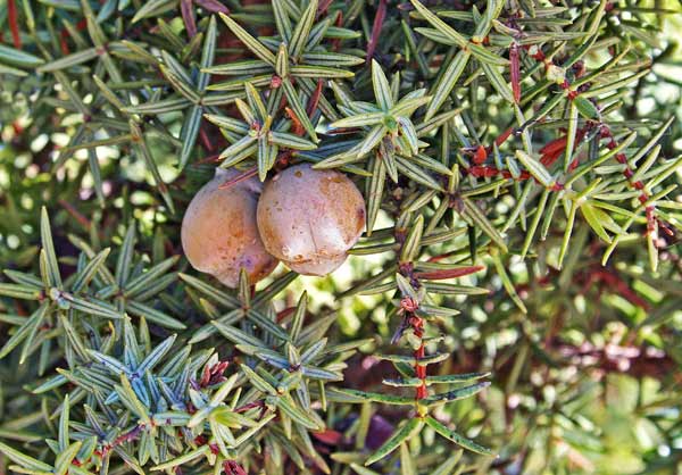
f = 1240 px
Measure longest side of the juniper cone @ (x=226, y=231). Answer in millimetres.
I'd guess 12 mm.

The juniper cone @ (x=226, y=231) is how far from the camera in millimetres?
That's 130 mm.

